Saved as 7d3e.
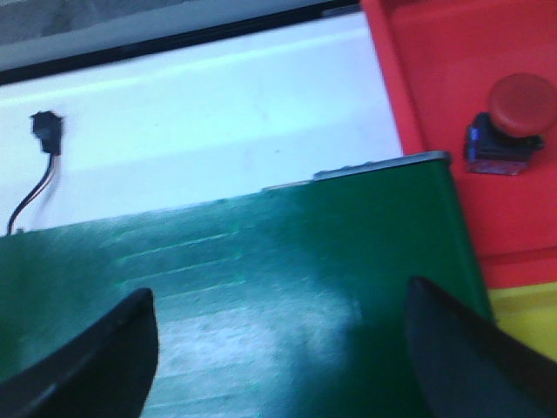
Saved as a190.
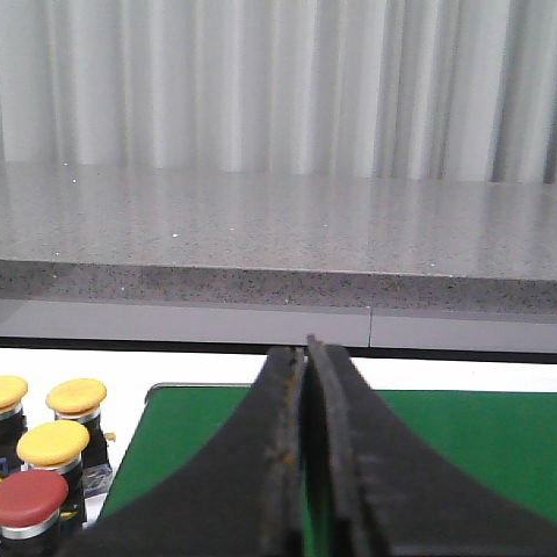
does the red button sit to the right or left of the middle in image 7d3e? Right
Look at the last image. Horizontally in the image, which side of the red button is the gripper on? Right
